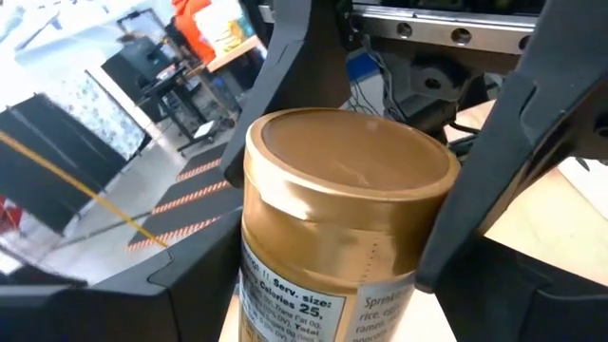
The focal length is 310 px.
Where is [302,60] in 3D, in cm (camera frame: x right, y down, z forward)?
(-0.1, -4.2, 11.3)

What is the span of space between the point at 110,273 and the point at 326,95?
3220 millimetres

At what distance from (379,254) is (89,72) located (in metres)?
5.659

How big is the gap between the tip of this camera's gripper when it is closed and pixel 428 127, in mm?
360

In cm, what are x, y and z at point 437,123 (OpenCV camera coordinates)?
(18.1, -6.9, 42.4)

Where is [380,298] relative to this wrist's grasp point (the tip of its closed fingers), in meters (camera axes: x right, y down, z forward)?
(0.008, 0.012, -0.034)

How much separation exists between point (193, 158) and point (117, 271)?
1.641 m

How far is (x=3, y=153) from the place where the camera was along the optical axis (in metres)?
3.719

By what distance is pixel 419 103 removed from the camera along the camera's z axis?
38.8 cm

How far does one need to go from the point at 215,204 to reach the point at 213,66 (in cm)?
120.6

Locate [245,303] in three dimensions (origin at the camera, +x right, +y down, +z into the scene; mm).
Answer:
(-18, 38, 90)

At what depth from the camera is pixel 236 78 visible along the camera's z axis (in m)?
2.134

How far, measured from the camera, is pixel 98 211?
421.1 cm

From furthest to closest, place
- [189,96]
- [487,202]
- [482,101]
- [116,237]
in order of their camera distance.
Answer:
[189,96] → [116,237] → [482,101] → [487,202]

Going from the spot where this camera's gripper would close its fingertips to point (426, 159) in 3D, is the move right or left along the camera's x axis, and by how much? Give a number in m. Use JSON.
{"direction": "right", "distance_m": 0.023}

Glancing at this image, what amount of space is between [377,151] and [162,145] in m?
5.506

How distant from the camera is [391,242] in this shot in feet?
0.225

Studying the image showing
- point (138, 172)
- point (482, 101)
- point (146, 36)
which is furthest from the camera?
point (138, 172)

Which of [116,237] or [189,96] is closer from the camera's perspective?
[116,237]

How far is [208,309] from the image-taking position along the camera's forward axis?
7.5 cm

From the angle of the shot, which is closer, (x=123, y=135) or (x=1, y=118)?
(x=1, y=118)

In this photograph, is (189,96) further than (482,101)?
Yes

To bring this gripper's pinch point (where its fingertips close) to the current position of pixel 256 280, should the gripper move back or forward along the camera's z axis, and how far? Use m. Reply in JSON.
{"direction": "back", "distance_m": 0.028}

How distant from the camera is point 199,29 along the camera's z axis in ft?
6.192

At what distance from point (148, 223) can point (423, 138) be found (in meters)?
3.401

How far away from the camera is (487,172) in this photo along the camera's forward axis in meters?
0.065

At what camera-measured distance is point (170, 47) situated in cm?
367.7
